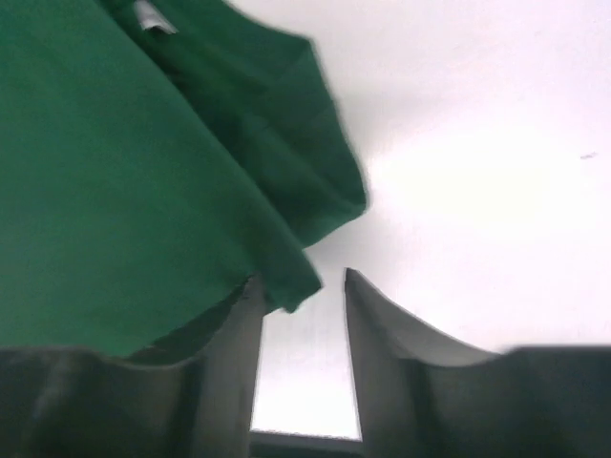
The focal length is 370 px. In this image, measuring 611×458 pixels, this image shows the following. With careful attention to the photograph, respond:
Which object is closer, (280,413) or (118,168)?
(118,168)

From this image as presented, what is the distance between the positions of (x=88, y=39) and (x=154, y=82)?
3.5cm

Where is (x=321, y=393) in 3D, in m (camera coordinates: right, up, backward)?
(0.009, -0.098, -0.228)

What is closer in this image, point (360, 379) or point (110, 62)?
point (360, 379)

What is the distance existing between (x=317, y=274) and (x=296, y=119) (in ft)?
0.26

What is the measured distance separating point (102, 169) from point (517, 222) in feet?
0.72

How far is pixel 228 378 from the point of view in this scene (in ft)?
0.27

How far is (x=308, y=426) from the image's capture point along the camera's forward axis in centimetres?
23.3

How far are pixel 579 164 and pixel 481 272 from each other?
2.95 inches

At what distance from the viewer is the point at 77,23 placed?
170mm

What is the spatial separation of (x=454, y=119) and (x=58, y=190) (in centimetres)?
20.7

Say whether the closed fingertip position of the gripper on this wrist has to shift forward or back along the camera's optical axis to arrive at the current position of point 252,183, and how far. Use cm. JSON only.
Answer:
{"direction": "forward", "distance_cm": 2.8}

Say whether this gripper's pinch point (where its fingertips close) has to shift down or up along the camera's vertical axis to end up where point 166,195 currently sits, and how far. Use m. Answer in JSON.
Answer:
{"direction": "up", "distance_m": 0.037}

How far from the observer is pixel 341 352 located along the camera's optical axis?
0.728 feet

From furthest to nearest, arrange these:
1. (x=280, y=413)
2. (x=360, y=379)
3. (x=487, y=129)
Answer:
1. (x=280, y=413)
2. (x=487, y=129)
3. (x=360, y=379)

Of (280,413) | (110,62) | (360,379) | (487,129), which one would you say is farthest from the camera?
(280,413)

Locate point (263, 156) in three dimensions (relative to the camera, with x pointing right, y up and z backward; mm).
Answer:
(-21, 38, -181)

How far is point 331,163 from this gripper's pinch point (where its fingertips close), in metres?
0.06

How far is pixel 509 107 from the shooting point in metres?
0.19

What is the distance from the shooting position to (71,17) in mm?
170

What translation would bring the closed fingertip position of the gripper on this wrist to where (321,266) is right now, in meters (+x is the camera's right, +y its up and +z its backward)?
(0.010, -0.001, -0.063)

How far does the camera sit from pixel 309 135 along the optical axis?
0.18m

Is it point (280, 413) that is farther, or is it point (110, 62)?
point (280, 413)

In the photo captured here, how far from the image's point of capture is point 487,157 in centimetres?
19.6

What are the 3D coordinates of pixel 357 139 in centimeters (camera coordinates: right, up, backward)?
(2.7, 5.0, -19.9)

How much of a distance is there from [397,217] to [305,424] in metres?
0.14

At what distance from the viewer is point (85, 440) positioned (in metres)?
0.04
